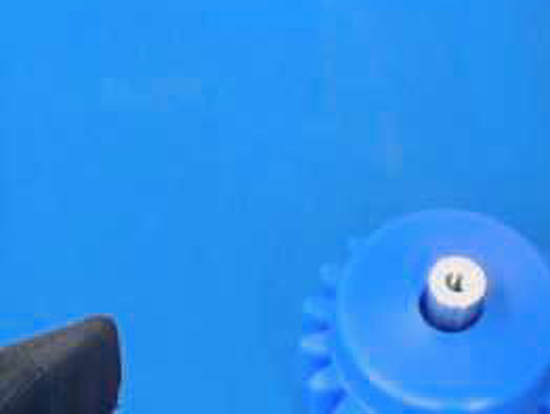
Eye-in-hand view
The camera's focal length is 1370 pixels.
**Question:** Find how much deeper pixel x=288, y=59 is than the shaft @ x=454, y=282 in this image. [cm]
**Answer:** 9.3 centimeters

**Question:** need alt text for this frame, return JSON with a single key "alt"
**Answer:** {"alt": "Blue toothed gear with a silver metal shaft through its center, on a blue background, with a dark gripper finger at lower left"}

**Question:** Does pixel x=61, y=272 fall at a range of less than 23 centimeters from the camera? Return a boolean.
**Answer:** false

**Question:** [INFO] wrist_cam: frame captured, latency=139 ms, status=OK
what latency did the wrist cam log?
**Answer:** 139 ms

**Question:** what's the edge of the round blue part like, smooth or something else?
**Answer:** toothed, like a gear

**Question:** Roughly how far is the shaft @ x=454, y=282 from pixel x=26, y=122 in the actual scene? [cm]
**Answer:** 13.8 centimeters

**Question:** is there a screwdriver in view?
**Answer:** No, there's no screwdriver in view.

